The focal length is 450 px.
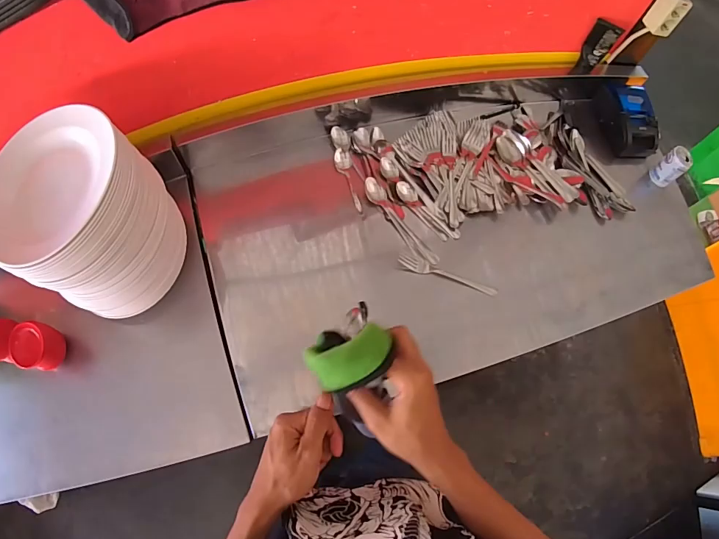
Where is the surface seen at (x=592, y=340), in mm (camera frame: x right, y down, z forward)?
(888, 249, 1539)

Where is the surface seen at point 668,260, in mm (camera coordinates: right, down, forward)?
(654, -42, 797)

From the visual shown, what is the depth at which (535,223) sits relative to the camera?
803mm

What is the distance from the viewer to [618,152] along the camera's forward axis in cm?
83.4

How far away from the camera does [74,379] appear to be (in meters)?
0.635

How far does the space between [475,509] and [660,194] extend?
2.676 ft

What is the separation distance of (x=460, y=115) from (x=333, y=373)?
61.5 cm

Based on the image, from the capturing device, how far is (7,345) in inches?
20.91

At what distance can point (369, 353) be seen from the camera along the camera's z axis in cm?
36.6

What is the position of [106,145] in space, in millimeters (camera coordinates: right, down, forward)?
(-296, -156, 463)

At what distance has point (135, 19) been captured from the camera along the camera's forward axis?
0.444 m

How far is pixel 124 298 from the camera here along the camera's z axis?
0.597 metres

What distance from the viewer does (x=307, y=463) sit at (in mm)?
374

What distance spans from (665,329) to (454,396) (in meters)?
1.013

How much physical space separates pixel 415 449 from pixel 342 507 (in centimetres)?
11.5

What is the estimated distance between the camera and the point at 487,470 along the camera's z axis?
1368mm

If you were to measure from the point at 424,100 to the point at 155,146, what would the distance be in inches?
19.83

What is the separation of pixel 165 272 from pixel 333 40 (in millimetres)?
427
